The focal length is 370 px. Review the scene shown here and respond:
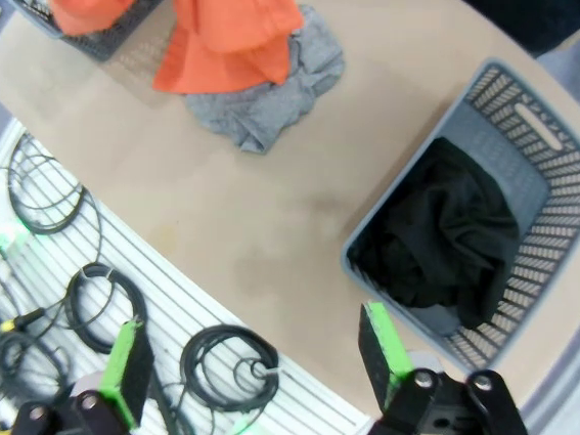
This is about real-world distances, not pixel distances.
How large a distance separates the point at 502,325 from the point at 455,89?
32.4cm

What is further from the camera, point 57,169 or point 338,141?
point 57,169

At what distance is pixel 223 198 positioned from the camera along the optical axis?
19.54 inches

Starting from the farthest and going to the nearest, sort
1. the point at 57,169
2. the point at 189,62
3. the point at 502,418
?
1. the point at 57,169
2. the point at 189,62
3. the point at 502,418

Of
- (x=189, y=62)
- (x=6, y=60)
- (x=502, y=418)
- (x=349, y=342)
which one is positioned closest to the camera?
(x=502, y=418)

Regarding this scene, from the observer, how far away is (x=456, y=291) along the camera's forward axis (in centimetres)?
39.2

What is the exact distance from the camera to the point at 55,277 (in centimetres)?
66.3

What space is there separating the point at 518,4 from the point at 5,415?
132.7 centimetres

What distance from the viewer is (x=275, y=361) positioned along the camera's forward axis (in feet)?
2.019

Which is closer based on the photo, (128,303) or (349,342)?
(349,342)

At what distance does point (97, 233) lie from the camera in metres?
0.660

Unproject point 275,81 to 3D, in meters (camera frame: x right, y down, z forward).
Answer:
(-0.017, -0.168, 0.441)

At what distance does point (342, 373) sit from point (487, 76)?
16.96 inches

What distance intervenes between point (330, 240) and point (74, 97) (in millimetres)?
466

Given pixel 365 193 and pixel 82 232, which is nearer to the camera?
pixel 365 193

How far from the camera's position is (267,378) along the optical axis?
0.617 meters

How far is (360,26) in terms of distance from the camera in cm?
48.9

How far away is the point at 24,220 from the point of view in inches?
25.61

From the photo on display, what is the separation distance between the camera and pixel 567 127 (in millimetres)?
343

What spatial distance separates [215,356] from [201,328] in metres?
0.059

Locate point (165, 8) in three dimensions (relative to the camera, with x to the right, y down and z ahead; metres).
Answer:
(-0.196, -0.338, 0.511)

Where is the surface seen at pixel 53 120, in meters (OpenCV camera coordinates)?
(-0.391, -0.167, 0.520)

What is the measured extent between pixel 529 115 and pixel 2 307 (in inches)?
43.89
